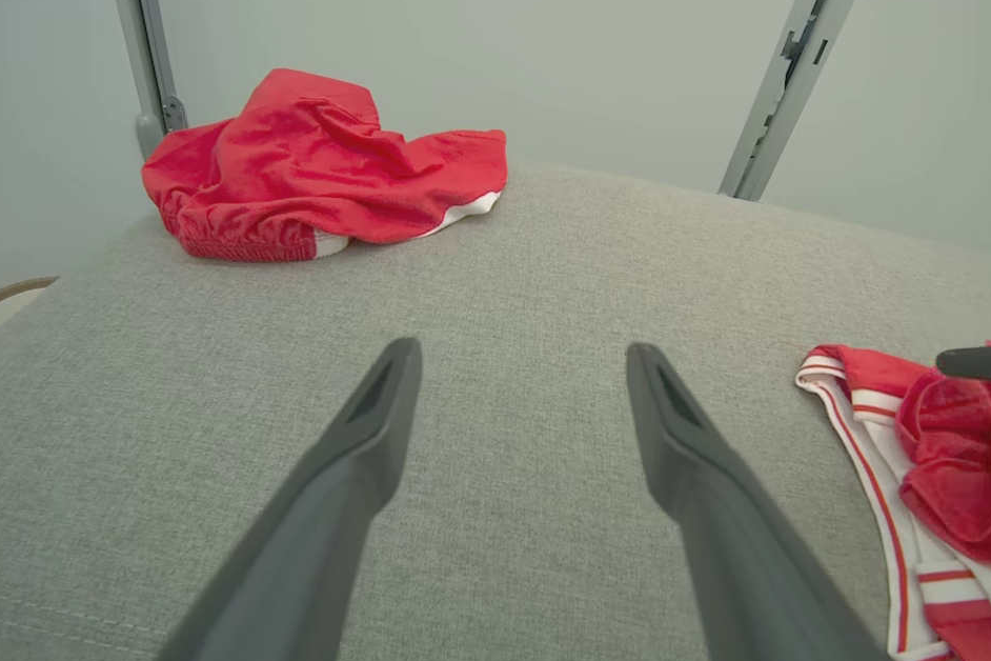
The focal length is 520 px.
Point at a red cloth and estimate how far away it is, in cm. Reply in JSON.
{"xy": [267, 177], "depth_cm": 32.5}
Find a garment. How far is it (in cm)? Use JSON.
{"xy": [954, 656], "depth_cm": 19.6}
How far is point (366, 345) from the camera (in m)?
0.272
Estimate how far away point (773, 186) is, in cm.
88.2
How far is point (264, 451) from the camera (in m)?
0.223
